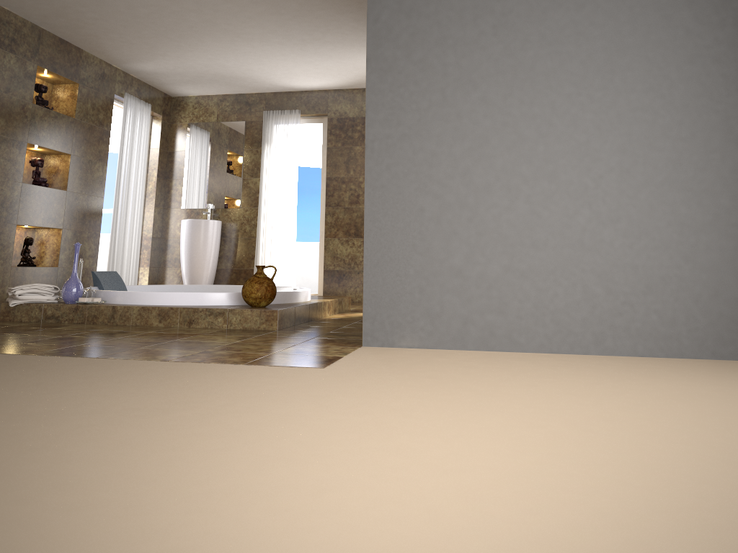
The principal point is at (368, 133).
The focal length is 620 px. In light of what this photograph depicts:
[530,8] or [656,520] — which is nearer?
[656,520]

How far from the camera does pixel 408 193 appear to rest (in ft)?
10.7

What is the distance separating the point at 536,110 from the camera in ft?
10.5

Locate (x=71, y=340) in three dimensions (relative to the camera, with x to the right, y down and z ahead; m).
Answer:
(-1.53, 1.07, 3.21)

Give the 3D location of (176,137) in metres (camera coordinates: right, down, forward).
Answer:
(-2.43, 0.06, 7.84)

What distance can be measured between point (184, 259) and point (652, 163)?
17.9 feet

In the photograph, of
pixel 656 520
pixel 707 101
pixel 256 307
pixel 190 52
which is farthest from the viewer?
pixel 190 52

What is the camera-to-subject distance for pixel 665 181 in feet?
9.91

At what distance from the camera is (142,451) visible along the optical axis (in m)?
1.33

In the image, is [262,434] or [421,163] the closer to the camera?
[262,434]

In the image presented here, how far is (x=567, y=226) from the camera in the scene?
306 cm

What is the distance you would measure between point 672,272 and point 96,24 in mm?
4976

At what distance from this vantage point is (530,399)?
6.25 ft

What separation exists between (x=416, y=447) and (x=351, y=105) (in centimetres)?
618

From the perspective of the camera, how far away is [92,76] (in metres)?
6.40

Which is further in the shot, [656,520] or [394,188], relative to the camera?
[394,188]

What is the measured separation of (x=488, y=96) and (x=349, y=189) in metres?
4.16

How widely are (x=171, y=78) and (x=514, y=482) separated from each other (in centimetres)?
669

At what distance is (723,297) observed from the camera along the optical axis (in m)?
2.86

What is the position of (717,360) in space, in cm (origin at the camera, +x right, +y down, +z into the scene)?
(157, 102, 280)

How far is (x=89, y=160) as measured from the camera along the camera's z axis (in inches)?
249

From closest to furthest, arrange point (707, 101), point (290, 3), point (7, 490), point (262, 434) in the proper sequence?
1. point (7, 490)
2. point (262, 434)
3. point (707, 101)
4. point (290, 3)

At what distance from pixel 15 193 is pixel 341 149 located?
341cm
